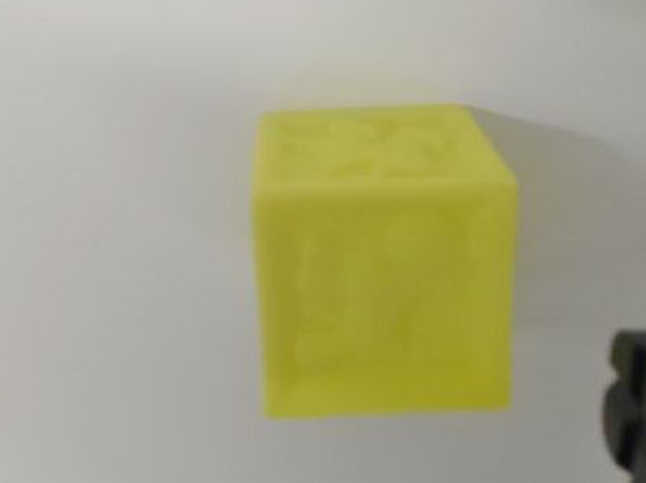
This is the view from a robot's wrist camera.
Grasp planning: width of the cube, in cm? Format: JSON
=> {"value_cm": 5.6}
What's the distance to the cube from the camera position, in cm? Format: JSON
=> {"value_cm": 16.7}
